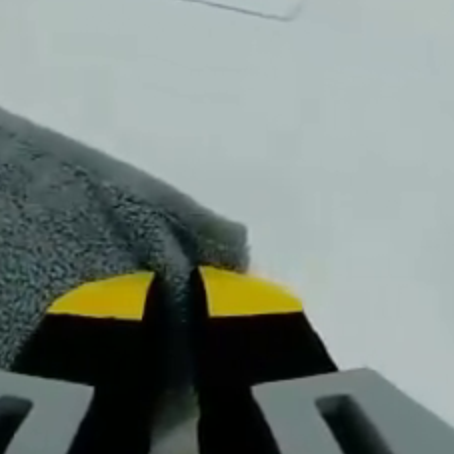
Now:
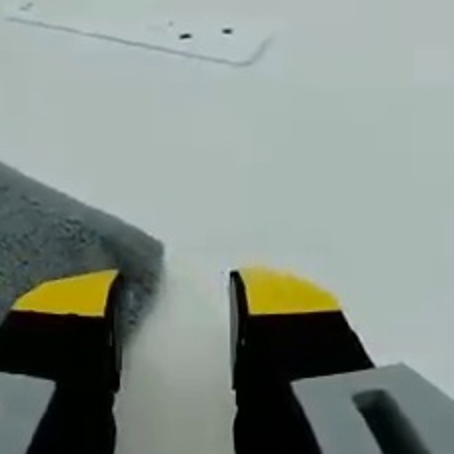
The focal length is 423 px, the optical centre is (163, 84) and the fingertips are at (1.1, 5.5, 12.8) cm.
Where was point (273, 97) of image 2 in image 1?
[320, 52]
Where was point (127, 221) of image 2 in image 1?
[190, 196]
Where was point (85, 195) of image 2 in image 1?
[139, 161]
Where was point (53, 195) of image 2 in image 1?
[104, 161]
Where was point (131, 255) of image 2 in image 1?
[204, 236]
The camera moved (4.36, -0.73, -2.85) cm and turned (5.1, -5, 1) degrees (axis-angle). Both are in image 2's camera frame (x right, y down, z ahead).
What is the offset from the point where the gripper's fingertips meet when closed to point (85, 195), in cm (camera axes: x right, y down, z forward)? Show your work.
Same point in image 1: (139, 161)
Lens distortion: small
Without the rotation = (139, 161) rotated by (-5.1, 5, -1) degrees = (178, 201)
Disparity in x = 178 - 85 = 93 px
Pixels from centre = 178 - 163 = 15 px
Depth = (focal length * move right - pixels from centre * move ahead) / disparity = (423 * 4.36 - 15 * (-2.85)) / 93 = (1844.28 - (-42.75)) / 93 = 1887.03 / 93 = 20.3 cm
Right of the camera ~ -3.9 cm
Down from the camera ~ 5.5 cm
From the fingertips = (right, down, depth) - fingertips = (-3.9, 5.5, 20.3) - (1.1, 5.5, 12.8) = (-5.0, 0.0, 7.5) cm
Between the fingers? no
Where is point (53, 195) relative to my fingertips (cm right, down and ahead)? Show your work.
Same point in image 1: (104, 161)
Lens distortion: small
Without the rotation = (104, 161) rotated by (-5.1, 5, -1) degrees = (142, 201)
Disparity in x = 142 - 53 = 89 px
Pixels from centre = 142 - 163 = -21 px
Depth = (focal length * move right - pixels from centre * move ahead) / disparity = (423 * 4.36 - (-21) * (-2.85)) / 89 = (1844.28 - 59.85) / 89 = 1784.43 / 89 = 20.0 cm
Right of the camera ~ -5.5 cm
Down from the camera ~ 5.5 cm
From the fingertips = (right, down, depth) - fingertips = (-5.5, 5.5, 20.0) - (1.1, 5.5, 12.8) = (-6.6, 0.0, 7.2) cm
Between the fingers? no
